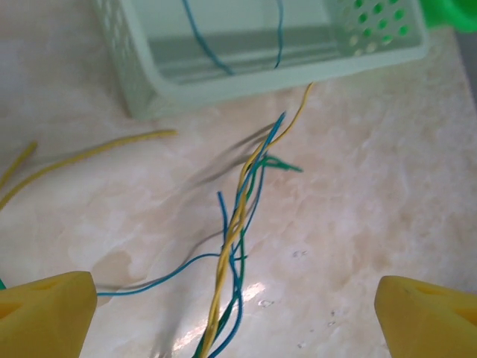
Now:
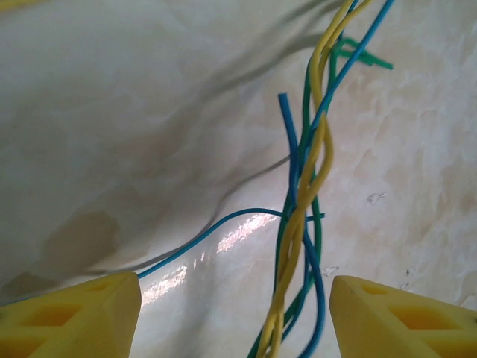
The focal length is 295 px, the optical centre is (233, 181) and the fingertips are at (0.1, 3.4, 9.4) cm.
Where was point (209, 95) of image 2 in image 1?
[186, 189]
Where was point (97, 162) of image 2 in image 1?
[124, 224]
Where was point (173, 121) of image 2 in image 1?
[165, 203]
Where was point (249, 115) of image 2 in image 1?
[209, 200]
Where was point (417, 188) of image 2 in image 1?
[332, 249]
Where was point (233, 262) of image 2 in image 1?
[199, 289]
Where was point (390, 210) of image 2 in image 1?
[313, 264]
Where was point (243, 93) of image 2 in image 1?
[206, 188]
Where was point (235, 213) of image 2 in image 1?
[198, 256]
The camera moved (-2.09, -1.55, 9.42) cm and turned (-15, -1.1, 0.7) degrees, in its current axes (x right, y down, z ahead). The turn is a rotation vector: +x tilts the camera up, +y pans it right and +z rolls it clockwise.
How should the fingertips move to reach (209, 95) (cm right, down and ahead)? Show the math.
In image 1: (186, 189)
Lens distortion: small
With the camera's turn undone = (186, 189) rotated by (15, 1.1, -0.7) degrees = (190, 111)
Parallax in x = 190 - 209 = -19 px
Pixels from centre = 190 - 233 = -43 px
Depth = (focal length * move right - pixels from centre * move ahead) / parallax = (295 * (-2.09) - (-43) * 9.42) / (-19) = (-616.55 - (-405.06)) / (-19) = -211.49 / (-19) = 11.1 cm
Right of the camera = (x - centre x) * depth / focal length = (209 - 233) * 11.1 / 295 = -0.9 cm
Down from the camera = (y - centre y) * depth / focal length = (95 - 181) * 11.1 / 295 = -3.2 cm
From the fingertips = (right, down, depth) - fingertips = (-0.9, -3.2, 11.1) - (0.1, 3.4, 9.4) = (-1.0, -6.6, 1.7) cm
Would closing now pinch that exact spot? no
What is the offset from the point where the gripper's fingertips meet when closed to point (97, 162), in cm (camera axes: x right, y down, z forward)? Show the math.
In image 1: (124, 224)
Lens distortion: small
With the camera's turn undone = (124, 224) rotated by (15, 1.1, -0.7) degrees = (131, 148)
Parallax in x = 131 - 97 = 34 px
Pixels from centre = 131 - 233 = -102 px
Depth = (focal length * move right - pixels from centre * move ahead) / parallax = (295 * (-2.09) - (-102) * 9.42) / 34 = (-616.55 - (-960.84)) / 34 = 344.29 / 34 = 10.1 cm
Right of the camera = (x - centre x) * depth / focal length = (97 - 233) * 10.1 / 295 = -4.7 cm
Down from the camera = (y - centre y) * depth / focal length = (162 - 181) * 10.1 / 295 = -0.7 cm
From the fingertips = (right, down, depth) - fingertips = (-4.7, -0.7, 10.1) - (0.1, 3.4, 9.4) = (-4.8, -4.1, 0.7) cm
Would closing now pinch that exact spot? no
